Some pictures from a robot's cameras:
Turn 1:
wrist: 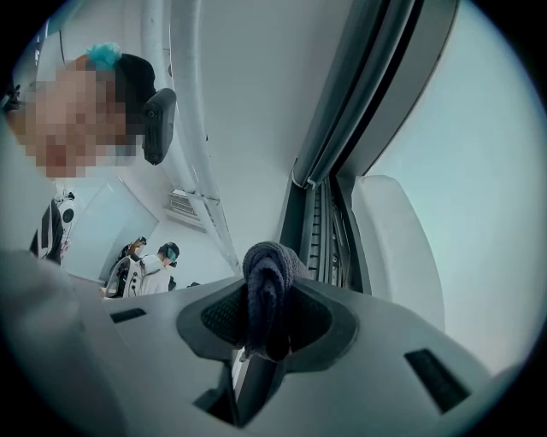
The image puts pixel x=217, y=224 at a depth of 1342 mm.
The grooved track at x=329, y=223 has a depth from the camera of 182 mm.
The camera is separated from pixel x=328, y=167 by 178 mm.
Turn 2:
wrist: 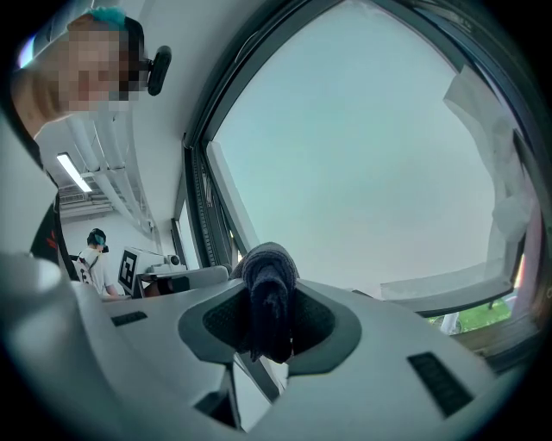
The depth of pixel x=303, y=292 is 78 mm.
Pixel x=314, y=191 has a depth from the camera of 298 mm.
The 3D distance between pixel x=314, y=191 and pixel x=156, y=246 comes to 3638 mm.
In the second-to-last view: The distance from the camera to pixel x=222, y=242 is 1980 mm.
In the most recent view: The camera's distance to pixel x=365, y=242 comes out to 245 mm.
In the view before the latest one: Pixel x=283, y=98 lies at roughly 212 mm from the camera.
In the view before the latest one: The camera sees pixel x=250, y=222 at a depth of 670 mm.
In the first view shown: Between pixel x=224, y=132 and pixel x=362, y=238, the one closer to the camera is pixel x=362, y=238.
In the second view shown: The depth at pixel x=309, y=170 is 291 mm.
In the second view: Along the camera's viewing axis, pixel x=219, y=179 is 516 mm out.
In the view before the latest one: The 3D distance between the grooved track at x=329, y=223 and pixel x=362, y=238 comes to 54 mm.
